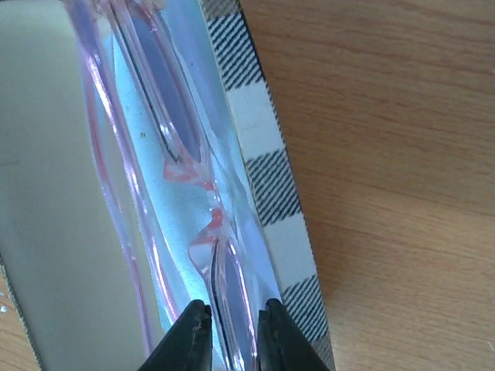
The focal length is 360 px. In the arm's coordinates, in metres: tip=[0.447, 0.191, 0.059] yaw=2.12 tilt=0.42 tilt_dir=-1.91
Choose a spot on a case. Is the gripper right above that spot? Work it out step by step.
Case: pixel (14, 102)
Going straight down, the gripper lands at: (267, 255)
Gap right in the image: about -0.085 m
Gap up in the image: about 0.059 m
Image right, in the arm's axes = (cos(yaw), sin(yaw)) = (cos(2.12), sin(2.12)) = (-0.522, 0.853)
Image up, in the arm's axes = (-sin(yaw), cos(yaw)) = (-0.853, -0.522)
Move = gap right * image right + gap up * image up = -0.085 * (-0.522, 0.853) + 0.059 * (-0.853, -0.522) = (-0.006, -0.103) m
Target = tip + move = (0.447, 0.191) + (-0.006, -0.103) = (0.441, 0.088) m
Distance to move = sqrt((-0.006)^2 + (-0.103)^2) = 0.103 m
Lined up (within 0.02 m)? 0.103 >= 0.02, so no
